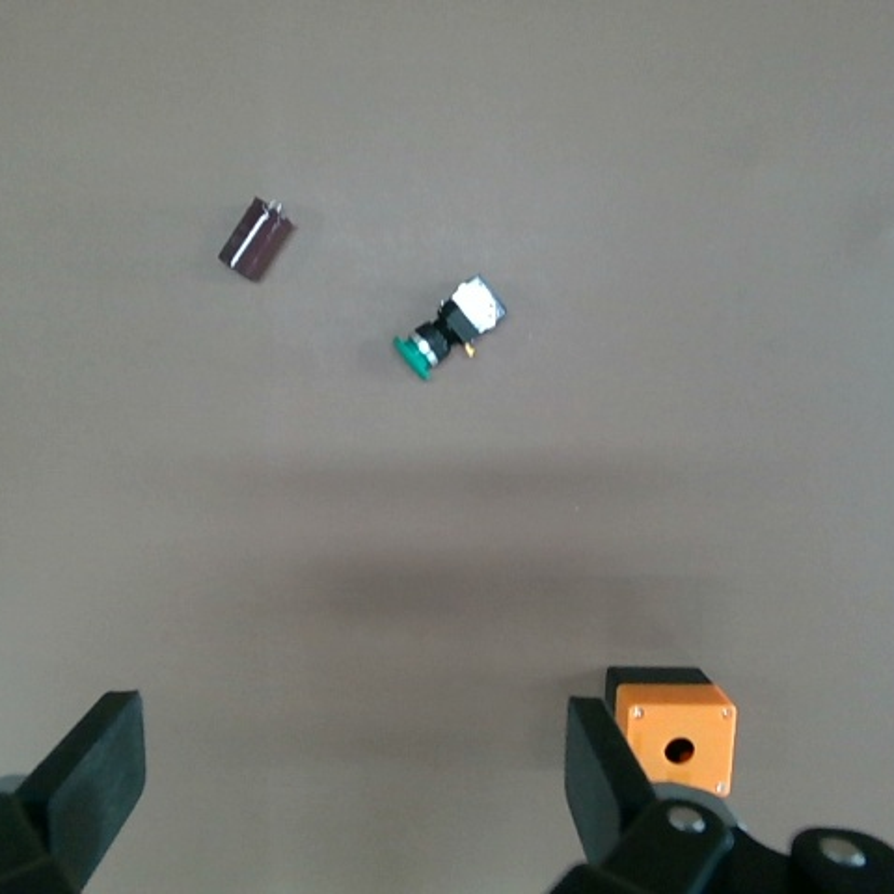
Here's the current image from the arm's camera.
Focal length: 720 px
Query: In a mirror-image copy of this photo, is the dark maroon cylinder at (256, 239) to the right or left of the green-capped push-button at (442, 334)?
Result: Right.
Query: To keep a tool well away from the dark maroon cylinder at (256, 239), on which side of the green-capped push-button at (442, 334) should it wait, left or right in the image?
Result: Right.
